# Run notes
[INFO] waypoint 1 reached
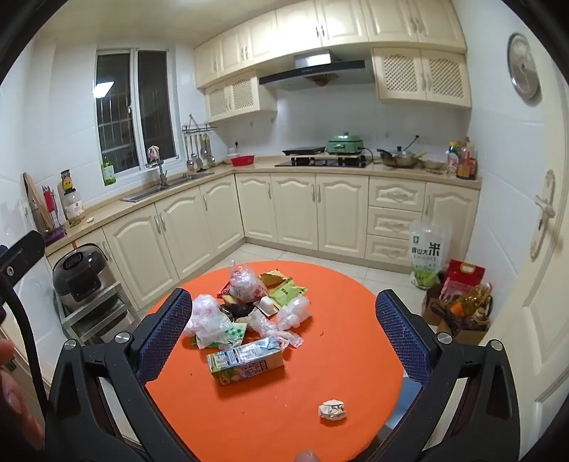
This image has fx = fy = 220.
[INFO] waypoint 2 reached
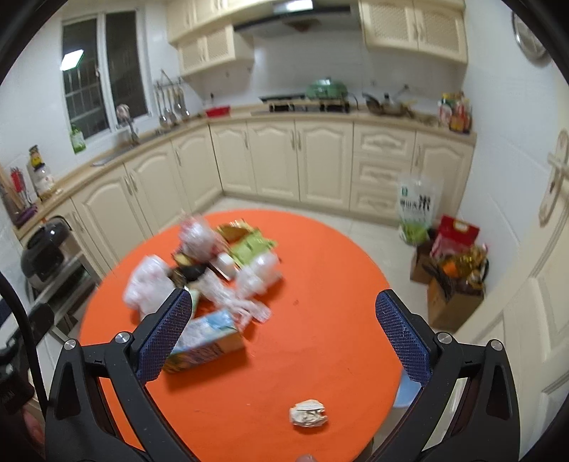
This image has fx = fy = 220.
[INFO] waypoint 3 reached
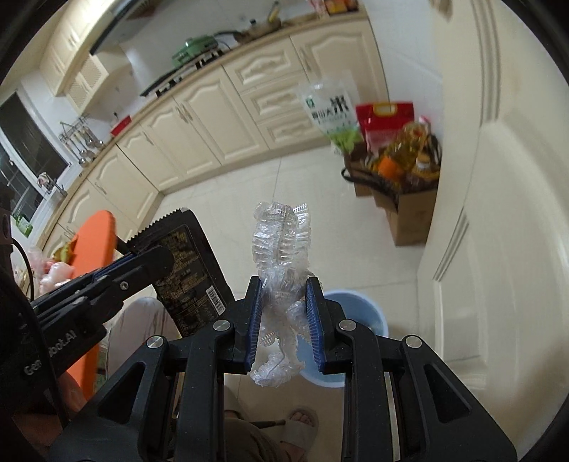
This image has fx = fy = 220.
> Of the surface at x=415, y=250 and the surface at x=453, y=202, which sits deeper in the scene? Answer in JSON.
{"estimate": "surface at x=415, y=250"}
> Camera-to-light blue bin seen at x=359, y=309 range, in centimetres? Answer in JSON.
{"estimate_cm": 55}
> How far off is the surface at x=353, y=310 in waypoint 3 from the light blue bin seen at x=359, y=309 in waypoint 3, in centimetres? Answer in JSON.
{"estimate_cm": 3}
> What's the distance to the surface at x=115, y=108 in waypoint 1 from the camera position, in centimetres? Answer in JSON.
{"estimate_cm": 140}
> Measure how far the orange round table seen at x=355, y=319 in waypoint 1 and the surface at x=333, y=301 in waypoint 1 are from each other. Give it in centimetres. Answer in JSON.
{"estimate_cm": 8}
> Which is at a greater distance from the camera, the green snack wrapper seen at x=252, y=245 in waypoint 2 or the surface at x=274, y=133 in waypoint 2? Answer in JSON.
{"estimate": "surface at x=274, y=133 in waypoint 2"}
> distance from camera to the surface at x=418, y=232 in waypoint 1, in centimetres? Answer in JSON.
{"estimate_cm": 130}
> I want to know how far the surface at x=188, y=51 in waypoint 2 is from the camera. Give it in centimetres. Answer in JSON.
{"estimate_cm": 157}
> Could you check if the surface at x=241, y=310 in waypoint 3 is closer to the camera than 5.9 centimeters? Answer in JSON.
{"estimate": false}
